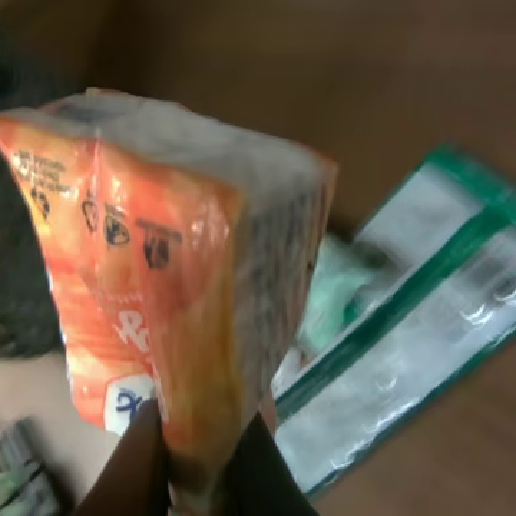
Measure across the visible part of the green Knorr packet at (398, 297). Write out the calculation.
Real span ~ 12.4 cm
Endpoints: (352, 243), (460, 371)
Apparent span = sqrt((460 - 352)**2 + (371 - 243)**2) = 167 px
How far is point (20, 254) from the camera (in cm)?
54.9
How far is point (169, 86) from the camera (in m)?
0.661
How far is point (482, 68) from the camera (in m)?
0.366
